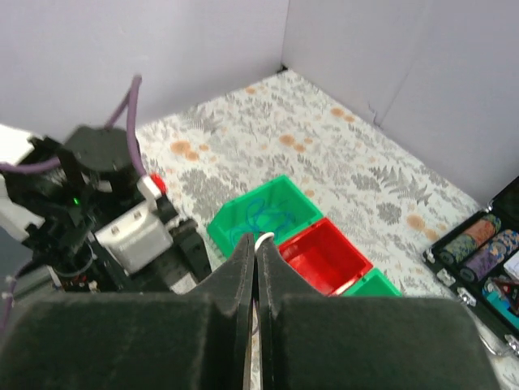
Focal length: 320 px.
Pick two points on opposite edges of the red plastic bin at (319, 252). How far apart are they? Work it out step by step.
Physical span ≈ 11.7 cm
Opposite edges: (300, 232), (350, 285)
Apparent span = √((350 - 300)² + (285 - 232)²) = 73 px
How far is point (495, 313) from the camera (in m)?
0.536
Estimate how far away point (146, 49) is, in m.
0.727
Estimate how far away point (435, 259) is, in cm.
59.7
